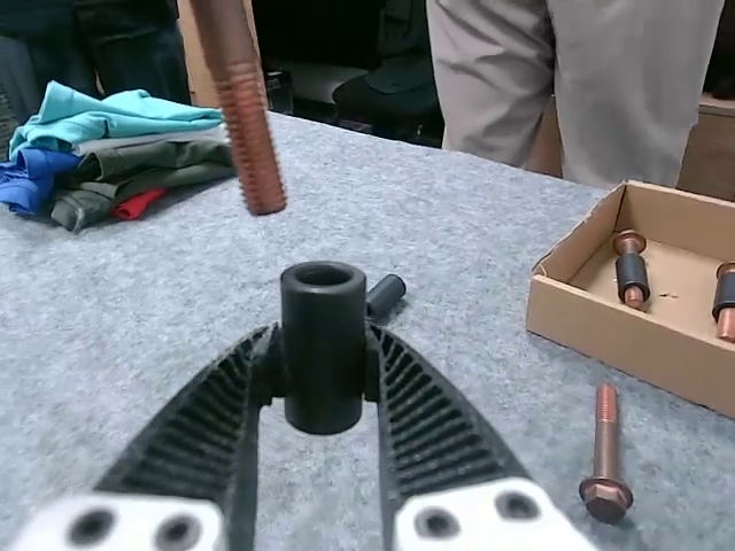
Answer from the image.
[request] Where along the depth axis is point (465, 224), counting from the camera?
[reply] 422 mm
[request] Let me know the depth of point (614, 163).
[reply] 655 mm
[request] what depth is point (463, 79) at
[reply] 683 mm
[request] Please tell me the depth of point (549, 202) as seen from the camera.
[reply] 440 mm
[request] Report the depth value at point (120, 321).
[reply] 358 mm
[request] distance point (463, 79) and point (465, 224)
[reply] 339 mm
[request] From this vantage point, how far off is point (664, 454)?
[reply] 237 mm
